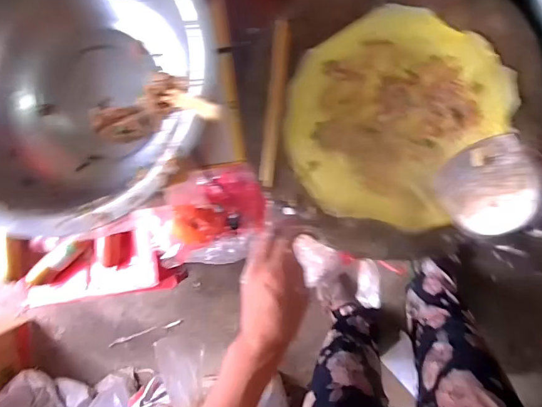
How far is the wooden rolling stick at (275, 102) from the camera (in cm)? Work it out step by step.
Edge pixels: (283, 18), (267, 188)
Real size ~ 22.7 cm
Size in pixels = sqrt((283 - 267)**2 + (188 - 18)**2) = 171 px
Focal length ~ 380 px
Distance = focal length * real size / size in pixels = 380 * 22.7 / 171 = 50.4 cm
